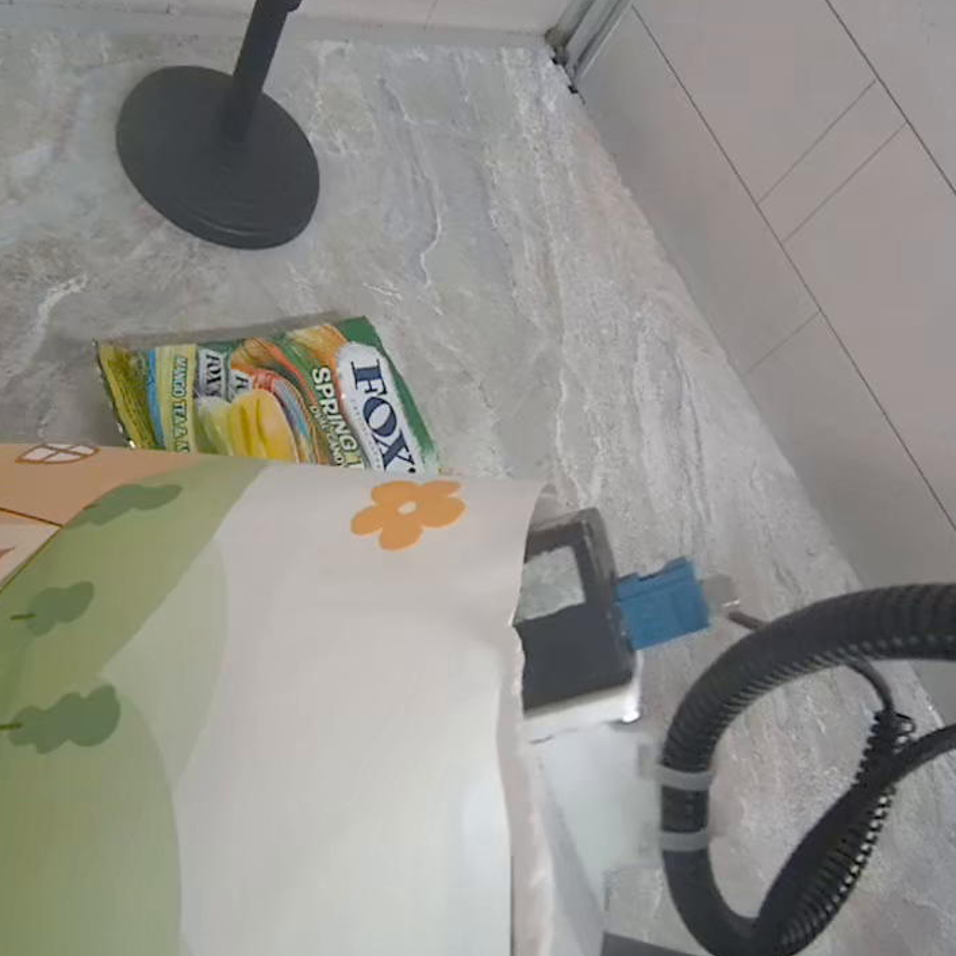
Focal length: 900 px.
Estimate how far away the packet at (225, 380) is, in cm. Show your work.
Actual size ≈ 15.7 cm
Edge pixels: (100, 368), (411, 398)
Apparent size = √((411 - 100)² + (398 - 368)²) = 312 px
Distance from the camera = focal length × actual size / apparent size = 900 × 15.7 / 312 = 45.3 cm
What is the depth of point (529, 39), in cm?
74.2
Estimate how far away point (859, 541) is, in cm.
73.9
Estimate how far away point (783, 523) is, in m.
0.639
